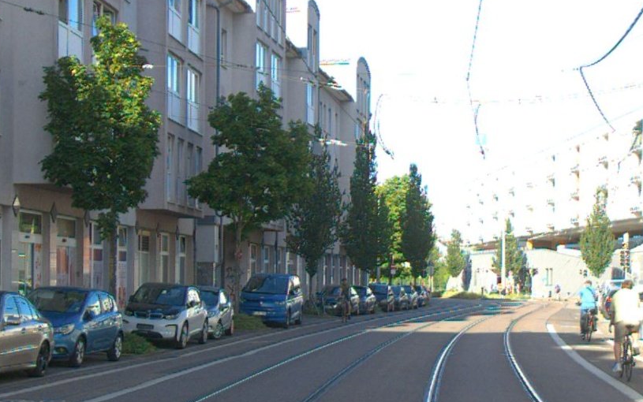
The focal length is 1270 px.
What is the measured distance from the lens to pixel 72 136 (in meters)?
31.0

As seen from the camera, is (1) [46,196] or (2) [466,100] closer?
(1) [46,196]

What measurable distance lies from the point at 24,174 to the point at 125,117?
3326 mm

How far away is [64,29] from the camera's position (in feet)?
108

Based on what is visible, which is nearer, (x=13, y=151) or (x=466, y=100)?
(x=13, y=151)

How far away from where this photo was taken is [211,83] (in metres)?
53.2

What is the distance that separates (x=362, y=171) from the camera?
73.4 meters

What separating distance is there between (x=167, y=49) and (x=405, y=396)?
27.5 m

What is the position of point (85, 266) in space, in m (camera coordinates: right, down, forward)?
(-6.93, 1.85, 37.27)

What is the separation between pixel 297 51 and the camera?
66494 mm

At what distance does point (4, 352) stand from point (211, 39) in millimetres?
34635

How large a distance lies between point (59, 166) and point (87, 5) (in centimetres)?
577

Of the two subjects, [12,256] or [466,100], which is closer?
[12,256]

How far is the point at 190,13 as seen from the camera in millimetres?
46347

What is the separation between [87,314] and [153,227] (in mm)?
19636

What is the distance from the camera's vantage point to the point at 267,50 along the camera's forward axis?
58.5m

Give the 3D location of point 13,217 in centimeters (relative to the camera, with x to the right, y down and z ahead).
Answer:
(-765, 39, 3162)

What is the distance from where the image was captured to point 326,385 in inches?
757

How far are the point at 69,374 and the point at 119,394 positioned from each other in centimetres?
554

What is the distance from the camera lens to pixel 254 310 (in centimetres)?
4616

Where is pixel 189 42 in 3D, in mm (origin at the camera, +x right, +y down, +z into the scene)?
(-4809, -5495, 46721)

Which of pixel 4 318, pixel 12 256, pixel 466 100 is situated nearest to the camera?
pixel 4 318

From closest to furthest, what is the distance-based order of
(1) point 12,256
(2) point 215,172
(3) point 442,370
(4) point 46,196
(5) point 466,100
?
(3) point 442,370 < (1) point 12,256 < (4) point 46,196 < (5) point 466,100 < (2) point 215,172
